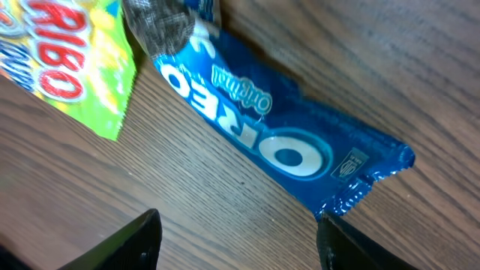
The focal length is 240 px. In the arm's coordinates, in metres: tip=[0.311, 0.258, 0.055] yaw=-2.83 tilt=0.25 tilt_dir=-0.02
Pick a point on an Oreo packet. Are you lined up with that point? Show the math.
Oreo packet: at (320, 152)
Spot straight below the gripper: (261, 156)
Offset right in the image ≈ 0.031 m
Offset up in the image ≈ 0.021 m
Image right, in the arm's axes = (cos(yaw), sin(yaw)) = (cos(-2.83), sin(-2.83)) = (-0.952, -0.307)
Image up, in the arm's axes = (-sin(yaw), cos(yaw)) = (0.307, -0.952)
Move = offset right × image right + offset up × image up = 0.031 × (-0.952, -0.307) + 0.021 × (0.307, -0.952) = (-0.023, -0.030) m
Target = tip + move = (0.311, 0.258) + (-0.023, -0.030) = (0.288, 0.228) m
Distance to move = √((-0.023)² + (-0.030)²) = 0.038 m
Lined up (within 0.02 m)? 0.038 ≥ 0.02, so no
